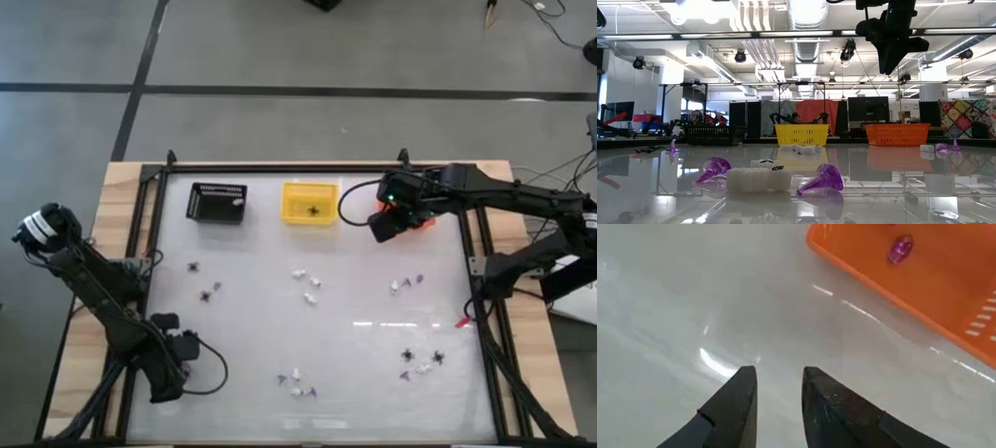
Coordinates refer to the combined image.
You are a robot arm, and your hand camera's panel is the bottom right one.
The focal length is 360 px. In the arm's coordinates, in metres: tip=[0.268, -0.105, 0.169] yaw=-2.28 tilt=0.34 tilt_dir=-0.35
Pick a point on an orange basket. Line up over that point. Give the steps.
Orange basket: pixel (952, 263)
Spot straight below the gripper: (792, 341)
Error right in the picture ~ 0.122 m
Error up in the picture ~ 0.061 m
Picture right, in the arm's axes = (cos(yaw), sin(yaw)) = (cos(-2.28), sin(-2.28)) = (-0.651, -0.759)
Picture up, in the arm's axes = (-sin(yaw), cos(yaw)) = (0.759, -0.651)
Move = error right * picture right + error up * picture up = 0.122 * (-0.651, -0.759) + 0.061 * (0.759, -0.651) = (-0.033, -0.132) m
Goal = tip + move = (0.268, -0.105) + (-0.033, -0.132) = (0.235, -0.237) m
Length of the move = sqrt((-0.033)**2 + (-0.132)**2) = 0.136 m
Lined up before moving (within 0.02 m)? 0.136 >= 0.02, so no
